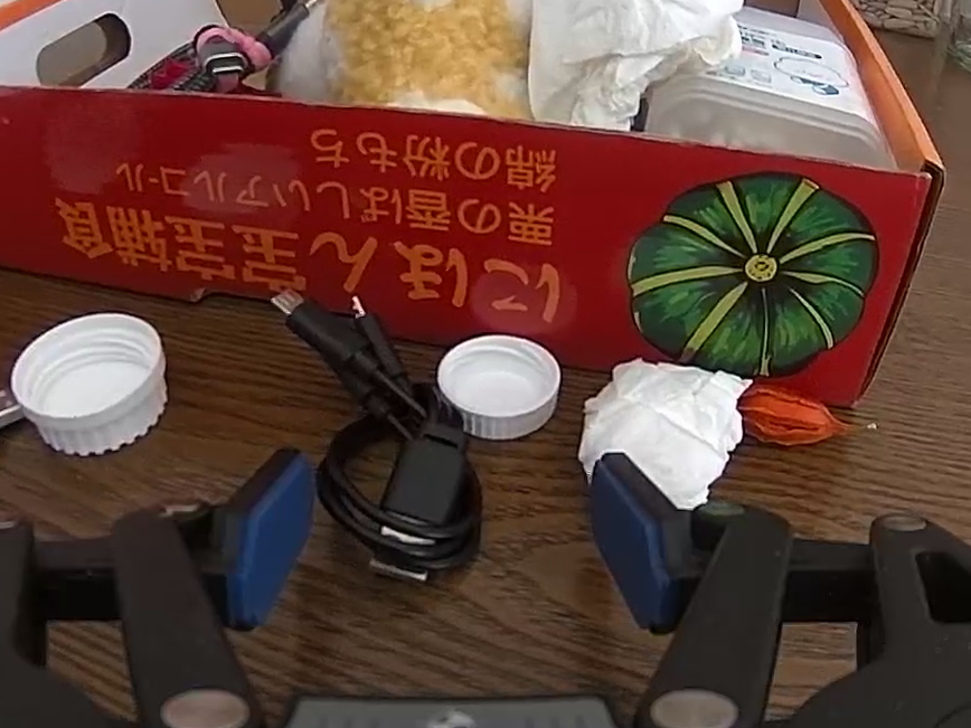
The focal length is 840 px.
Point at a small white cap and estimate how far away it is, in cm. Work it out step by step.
Pixel: (498, 385)
Edge pixels: (436, 388), (559, 388)
Span in pixels = 559 - 436 = 123 px
True span ≈ 3.0 cm
Distance = focal length × true span / span in pixels = 840 × 3.0 / 123 = 20.5 cm
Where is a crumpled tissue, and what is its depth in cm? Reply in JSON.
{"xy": [662, 427], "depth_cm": 17.5}
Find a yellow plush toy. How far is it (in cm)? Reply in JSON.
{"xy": [423, 24], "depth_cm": 21.5}
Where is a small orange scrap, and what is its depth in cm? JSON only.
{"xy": [790, 413], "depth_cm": 19.0}
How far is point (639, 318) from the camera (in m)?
0.204
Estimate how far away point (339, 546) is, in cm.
17.4
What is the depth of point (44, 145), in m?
0.223
